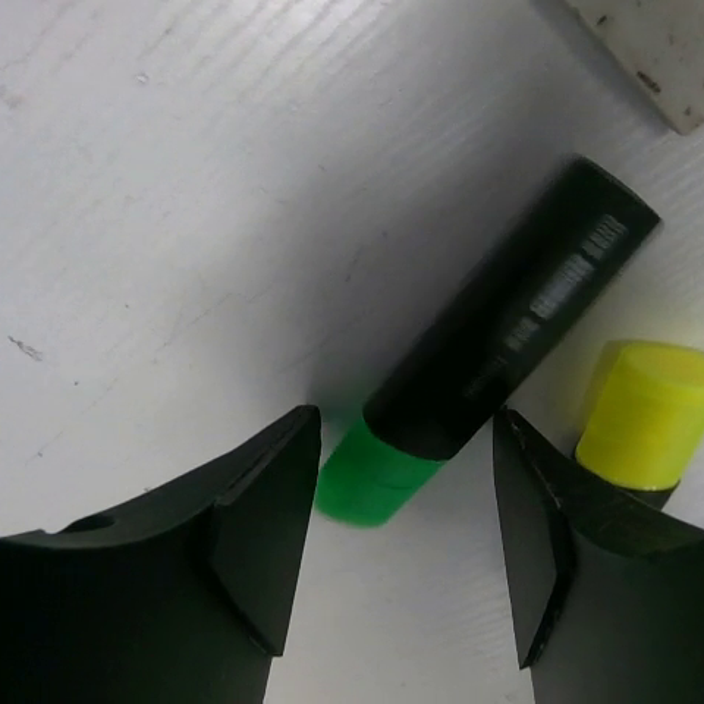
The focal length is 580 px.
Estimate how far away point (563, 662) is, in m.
0.070
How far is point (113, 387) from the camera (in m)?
0.151
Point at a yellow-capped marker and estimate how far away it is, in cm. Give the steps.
Pixel: (662, 396)
Edges: (600, 385), (700, 441)
Size in the image = √((700 - 600)² + (441 - 385)²) = 115 px
Actual size ≈ 2.6 cm
Depth = focal length × actual size / size in the image = 580 × 2.6 / 115 = 13.1 cm
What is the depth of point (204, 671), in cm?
7.8
